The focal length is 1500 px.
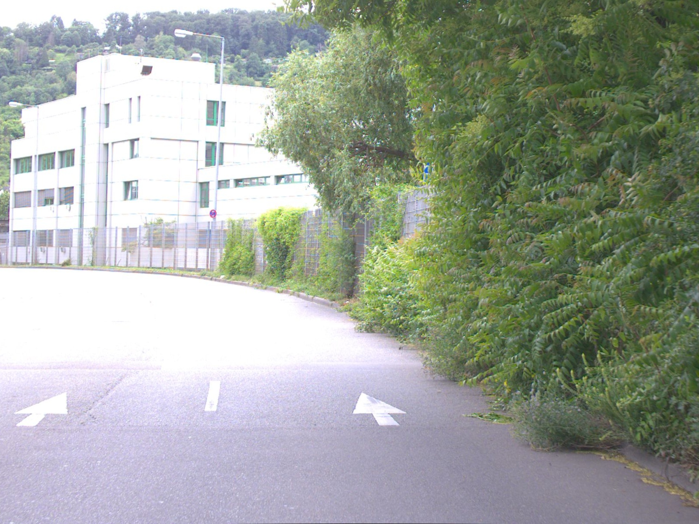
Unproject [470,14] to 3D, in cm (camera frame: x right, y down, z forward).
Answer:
(123, -249, 1516)

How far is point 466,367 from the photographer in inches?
661

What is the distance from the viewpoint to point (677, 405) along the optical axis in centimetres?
935

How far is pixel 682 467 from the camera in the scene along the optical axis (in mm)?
9660

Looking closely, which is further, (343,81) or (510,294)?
(343,81)

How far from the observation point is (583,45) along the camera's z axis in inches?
494

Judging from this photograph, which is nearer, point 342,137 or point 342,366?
point 342,366

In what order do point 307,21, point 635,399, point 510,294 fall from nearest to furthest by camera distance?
point 635,399 < point 510,294 < point 307,21

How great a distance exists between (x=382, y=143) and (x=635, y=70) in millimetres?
28122

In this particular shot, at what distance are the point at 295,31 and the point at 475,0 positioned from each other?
3188 millimetres

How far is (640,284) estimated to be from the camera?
9.36m

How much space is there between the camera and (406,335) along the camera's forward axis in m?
25.4

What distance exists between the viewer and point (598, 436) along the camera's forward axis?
11115mm

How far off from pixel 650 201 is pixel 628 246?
0.39 meters

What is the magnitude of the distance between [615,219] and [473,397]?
180 inches

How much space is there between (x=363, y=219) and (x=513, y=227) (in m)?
25.4

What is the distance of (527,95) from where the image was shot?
12669 millimetres

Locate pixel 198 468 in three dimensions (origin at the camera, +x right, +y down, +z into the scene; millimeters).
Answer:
(-1048, 1429, 10437)

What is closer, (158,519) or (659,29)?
(158,519)

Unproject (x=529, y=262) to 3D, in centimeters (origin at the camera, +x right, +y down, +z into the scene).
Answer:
(149, 0, 1239)

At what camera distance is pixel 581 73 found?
12510 mm

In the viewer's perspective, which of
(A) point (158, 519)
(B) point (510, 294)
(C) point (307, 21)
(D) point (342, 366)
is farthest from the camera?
(D) point (342, 366)

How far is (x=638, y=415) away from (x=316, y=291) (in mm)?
35810
